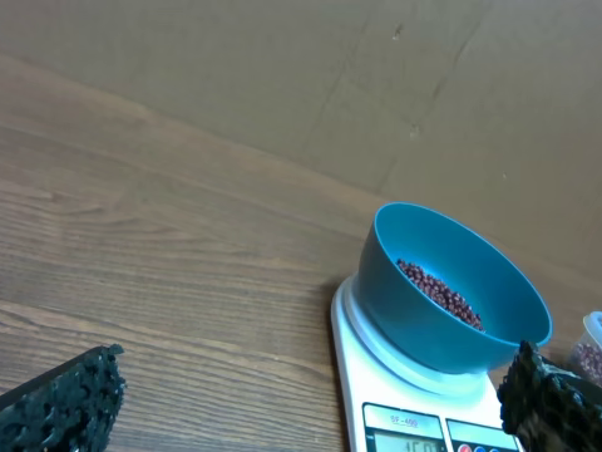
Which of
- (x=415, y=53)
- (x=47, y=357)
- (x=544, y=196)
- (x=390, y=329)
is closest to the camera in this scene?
(x=47, y=357)

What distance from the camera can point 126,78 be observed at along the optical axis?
1.813 feet

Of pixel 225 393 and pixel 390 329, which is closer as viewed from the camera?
pixel 225 393

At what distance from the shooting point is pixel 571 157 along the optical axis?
67.5 cm

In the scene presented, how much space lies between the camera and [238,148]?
1.927ft

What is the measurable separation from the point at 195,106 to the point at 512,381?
1.846 ft

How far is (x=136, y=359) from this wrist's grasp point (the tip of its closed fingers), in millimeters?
209

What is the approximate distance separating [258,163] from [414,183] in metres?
0.271

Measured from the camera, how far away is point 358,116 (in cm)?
60.7

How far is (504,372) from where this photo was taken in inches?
16.40

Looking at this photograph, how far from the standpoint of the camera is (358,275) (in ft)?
1.135

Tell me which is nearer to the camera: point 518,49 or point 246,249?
point 246,249

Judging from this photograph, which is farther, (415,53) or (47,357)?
(415,53)

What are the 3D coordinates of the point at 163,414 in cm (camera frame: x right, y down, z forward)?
(-8.1, 11.2, 24.5)

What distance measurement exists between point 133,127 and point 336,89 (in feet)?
0.910

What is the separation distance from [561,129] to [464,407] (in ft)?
1.752

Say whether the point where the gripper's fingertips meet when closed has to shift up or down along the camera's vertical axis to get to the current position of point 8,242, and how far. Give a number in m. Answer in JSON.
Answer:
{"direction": "up", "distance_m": 0.022}

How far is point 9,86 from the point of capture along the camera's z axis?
1.526ft

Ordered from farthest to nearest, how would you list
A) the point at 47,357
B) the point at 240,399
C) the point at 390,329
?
the point at 390,329 > the point at 240,399 > the point at 47,357

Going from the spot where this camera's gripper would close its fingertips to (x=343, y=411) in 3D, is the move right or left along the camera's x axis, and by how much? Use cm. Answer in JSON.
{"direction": "right", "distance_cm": 2.7}

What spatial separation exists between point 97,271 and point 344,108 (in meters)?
0.417

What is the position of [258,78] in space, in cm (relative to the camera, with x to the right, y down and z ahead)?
(-5.7, -20.4, 56.7)

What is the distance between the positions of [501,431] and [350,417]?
13.8cm

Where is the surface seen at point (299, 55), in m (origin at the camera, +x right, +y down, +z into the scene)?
(-0.002, -0.231, 0.554)

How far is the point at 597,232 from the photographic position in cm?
77.3

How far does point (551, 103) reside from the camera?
61.9 cm

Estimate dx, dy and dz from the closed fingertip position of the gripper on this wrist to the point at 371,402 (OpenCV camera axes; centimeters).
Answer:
(4.7, 9.3, 19.5)
